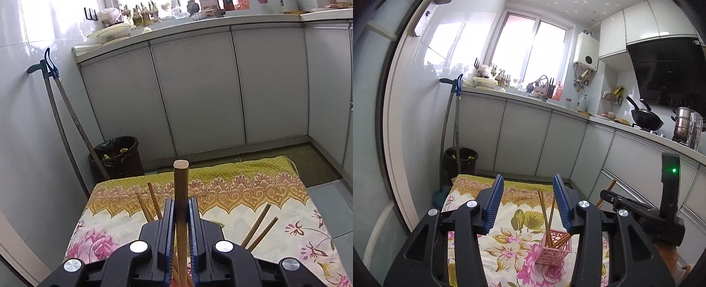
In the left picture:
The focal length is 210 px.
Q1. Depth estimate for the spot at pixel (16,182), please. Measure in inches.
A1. 20.7

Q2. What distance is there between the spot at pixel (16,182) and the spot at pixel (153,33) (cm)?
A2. 85.0

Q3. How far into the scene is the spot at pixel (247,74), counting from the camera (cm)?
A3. 99.2

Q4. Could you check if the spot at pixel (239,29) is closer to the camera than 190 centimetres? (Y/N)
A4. Y

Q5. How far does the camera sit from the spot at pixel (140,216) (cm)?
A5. 49.9

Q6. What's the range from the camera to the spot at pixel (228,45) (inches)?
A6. 36.8

